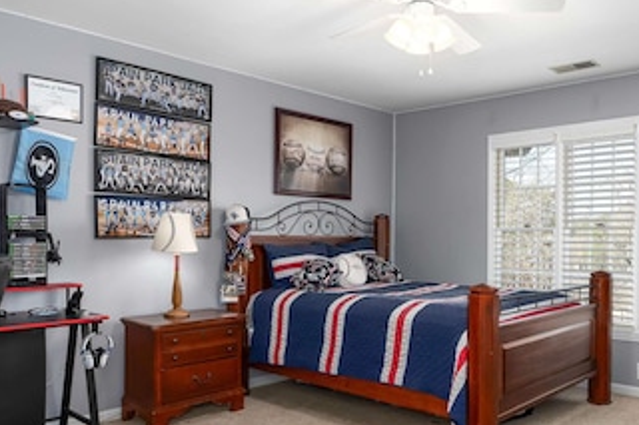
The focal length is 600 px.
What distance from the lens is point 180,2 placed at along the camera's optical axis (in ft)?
11.9

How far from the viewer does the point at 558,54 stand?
4022 millimetres

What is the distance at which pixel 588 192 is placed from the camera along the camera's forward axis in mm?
4573

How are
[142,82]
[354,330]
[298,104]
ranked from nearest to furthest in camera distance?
[354,330]
[142,82]
[298,104]

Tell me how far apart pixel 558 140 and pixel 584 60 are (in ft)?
2.71

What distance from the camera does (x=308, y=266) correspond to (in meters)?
4.72

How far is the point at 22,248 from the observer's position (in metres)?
3.86

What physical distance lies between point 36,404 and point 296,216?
7.86 feet

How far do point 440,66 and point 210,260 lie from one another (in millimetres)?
2306

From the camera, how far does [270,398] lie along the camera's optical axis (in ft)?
15.2

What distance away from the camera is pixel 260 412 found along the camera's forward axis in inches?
168

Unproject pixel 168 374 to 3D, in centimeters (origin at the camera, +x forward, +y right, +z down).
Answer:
(396, -93, 104)

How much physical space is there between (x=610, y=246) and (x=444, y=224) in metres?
1.63

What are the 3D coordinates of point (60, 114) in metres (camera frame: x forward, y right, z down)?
(4.16, -1.57, -0.59)

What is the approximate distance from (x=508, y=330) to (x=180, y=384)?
215cm

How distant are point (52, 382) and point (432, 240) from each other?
3296 mm

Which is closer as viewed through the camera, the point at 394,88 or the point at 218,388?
the point at 218,388

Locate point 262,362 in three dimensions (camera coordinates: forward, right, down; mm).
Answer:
(4495, -394, 1119)

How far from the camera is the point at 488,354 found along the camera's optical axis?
116 inches

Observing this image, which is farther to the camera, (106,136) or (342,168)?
(342,168)

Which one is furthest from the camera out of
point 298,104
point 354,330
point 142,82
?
point 298,104

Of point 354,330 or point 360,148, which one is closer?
point 354,330

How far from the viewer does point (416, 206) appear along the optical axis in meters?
5.87
